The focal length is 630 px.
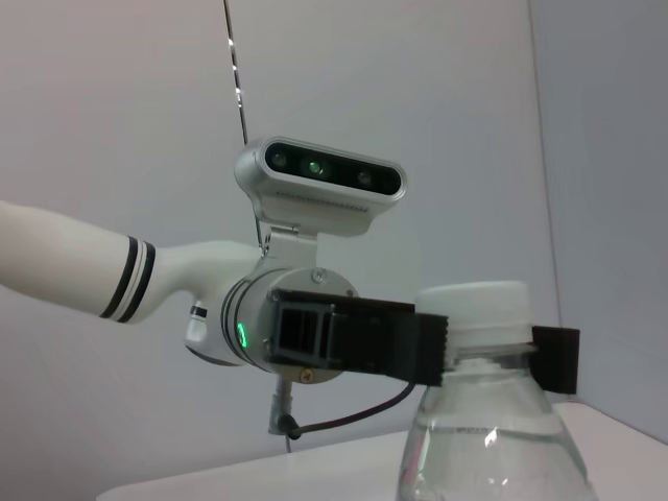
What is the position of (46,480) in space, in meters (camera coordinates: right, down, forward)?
(-0.332, 0.257, 0.718)

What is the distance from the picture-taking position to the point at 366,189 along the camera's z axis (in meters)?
0.284

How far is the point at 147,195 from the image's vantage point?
72.5 cm

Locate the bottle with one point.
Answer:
[491,450]

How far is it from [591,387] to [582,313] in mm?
92

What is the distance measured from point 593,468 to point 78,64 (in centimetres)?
68.6

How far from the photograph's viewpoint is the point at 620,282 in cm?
69.8

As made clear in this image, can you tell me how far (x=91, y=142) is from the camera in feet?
2.326

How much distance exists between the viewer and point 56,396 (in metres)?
0.715

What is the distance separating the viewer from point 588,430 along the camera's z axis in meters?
0.726

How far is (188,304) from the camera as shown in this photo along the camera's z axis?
741mm

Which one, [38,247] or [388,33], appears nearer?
[38,247]

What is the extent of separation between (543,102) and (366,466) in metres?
0.492

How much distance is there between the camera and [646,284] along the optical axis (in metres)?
0.657

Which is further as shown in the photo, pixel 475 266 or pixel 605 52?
pixel 475 266

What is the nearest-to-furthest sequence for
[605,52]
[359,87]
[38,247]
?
[38,247]
[605,52]
[359,87]

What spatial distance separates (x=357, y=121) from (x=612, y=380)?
42.7cm

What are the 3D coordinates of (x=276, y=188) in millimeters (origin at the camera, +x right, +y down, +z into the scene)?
(-29, -28, 275)
